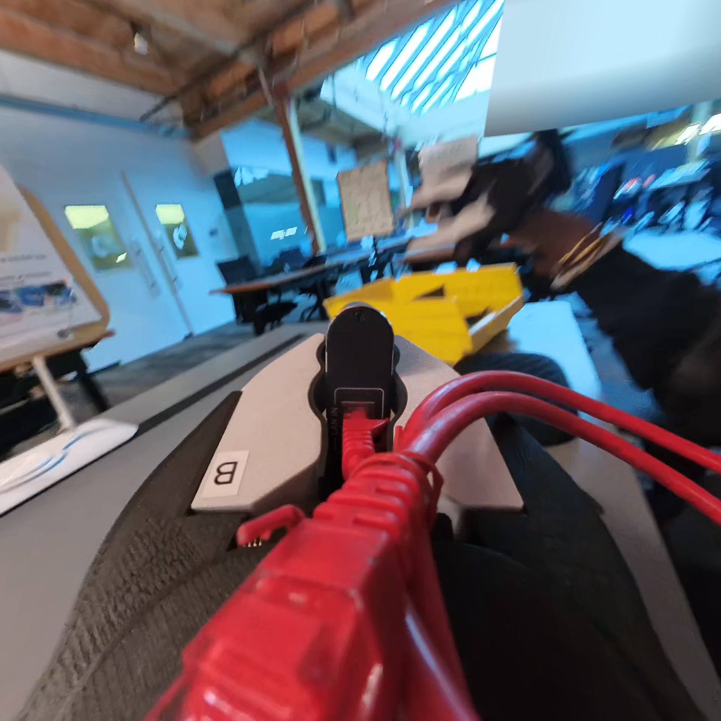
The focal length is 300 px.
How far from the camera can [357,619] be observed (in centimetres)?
3.6

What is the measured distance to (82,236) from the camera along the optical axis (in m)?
3.741

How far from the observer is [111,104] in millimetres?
3918

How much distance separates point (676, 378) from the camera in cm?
32.0

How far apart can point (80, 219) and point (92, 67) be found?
1605mm

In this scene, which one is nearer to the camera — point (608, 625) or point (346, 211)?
point (608, 625)

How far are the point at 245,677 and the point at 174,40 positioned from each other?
5.575m

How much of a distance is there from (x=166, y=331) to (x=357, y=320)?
5.448 m

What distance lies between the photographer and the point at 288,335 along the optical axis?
0.824 meters

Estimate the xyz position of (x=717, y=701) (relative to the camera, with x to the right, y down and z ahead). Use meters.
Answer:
(0.140, 0.134, 0.119)

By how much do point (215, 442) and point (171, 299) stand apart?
217.33 inches

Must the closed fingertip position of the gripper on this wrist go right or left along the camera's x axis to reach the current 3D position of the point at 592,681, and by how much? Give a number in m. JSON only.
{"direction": "right", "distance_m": 0.030}

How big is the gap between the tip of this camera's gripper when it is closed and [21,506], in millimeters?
457

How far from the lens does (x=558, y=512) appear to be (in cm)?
6.1

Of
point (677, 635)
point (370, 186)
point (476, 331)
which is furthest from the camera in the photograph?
point (370, 186)

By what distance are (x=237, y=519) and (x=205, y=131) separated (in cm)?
645.9

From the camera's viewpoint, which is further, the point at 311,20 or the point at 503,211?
the point at 311,20

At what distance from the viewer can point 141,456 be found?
386 millimetres

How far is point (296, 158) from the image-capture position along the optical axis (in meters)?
4.339

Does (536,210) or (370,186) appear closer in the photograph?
(536,210)

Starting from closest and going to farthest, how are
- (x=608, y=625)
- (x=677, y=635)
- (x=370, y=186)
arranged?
(x=608, y=625), (x=677, y=635), (x=370, y=186)

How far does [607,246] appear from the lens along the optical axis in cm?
32.2

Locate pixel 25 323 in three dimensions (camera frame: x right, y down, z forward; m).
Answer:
(-0.423, -0.047, 0.382)

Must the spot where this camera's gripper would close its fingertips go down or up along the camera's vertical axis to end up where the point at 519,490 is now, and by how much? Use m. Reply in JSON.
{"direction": "down", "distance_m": 0.038}

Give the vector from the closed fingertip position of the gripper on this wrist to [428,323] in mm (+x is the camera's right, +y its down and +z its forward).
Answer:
(101, -44, 304)

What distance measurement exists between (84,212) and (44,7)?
1.795m

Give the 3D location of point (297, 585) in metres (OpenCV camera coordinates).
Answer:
(-0.008, 0.030, 0.040)
